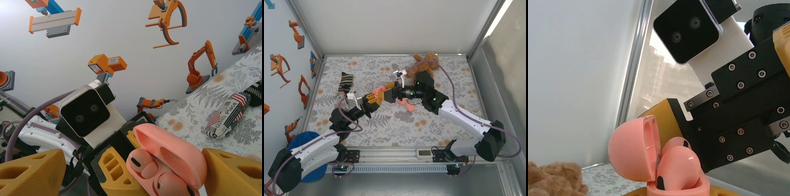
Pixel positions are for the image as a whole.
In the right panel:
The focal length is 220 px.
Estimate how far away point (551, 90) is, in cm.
67.6
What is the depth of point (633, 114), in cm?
98.0
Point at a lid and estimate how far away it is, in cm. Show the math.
Location: (633, 151)
Edge pixels: (630, 120), (638, 181)
Apparent size = sqrt((638 - 630)**2 + (181 - 120)**2) = 62 px
Actual size ~ 2.0 cm
Depth = focal length * actual size / apparent size = 220 * 2.0 / 62 = 7.1 cm
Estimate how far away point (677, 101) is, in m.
0.172
